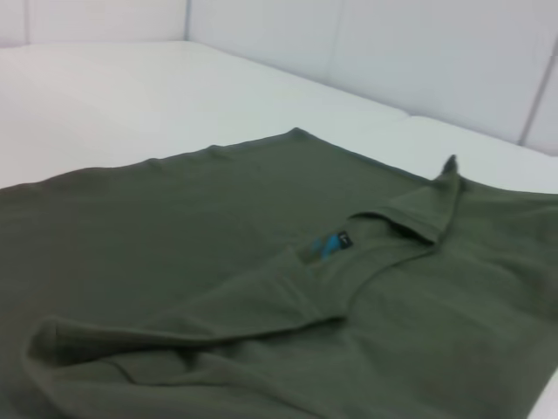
Quick check: how far is pixel [312, 350] from pixel [470, 125]? (in cm) Round it. Answer in JSON.
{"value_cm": 69}

Quick check: how far is pixel [26, 236] from pixel [98, 83]? (in cm) Round it. Answer in JSON.
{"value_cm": 47}

Quick check: how far is pixel [255, 306] from pixel [369, 335]? (in cm) Round it. Answer in JSON.
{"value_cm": 8}

From where the camera sits, does pixel [312, 350] lie nearer than pixel [26, 236]? Answer in JSON.
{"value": true}

At what distance from the camera does pixel [255, 306] appear? (in cm) Round it. Answer in JSON.
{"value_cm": 36}

Is the distance from the camera to pixel [357, 98] greater than the distance to pixel [369, 335]? Answer in JSON.
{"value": true}

What depth would a depth sensor at the camera report for pixel [470, 125]? (in cm) Round it. Answer in JSON.
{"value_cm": 90}

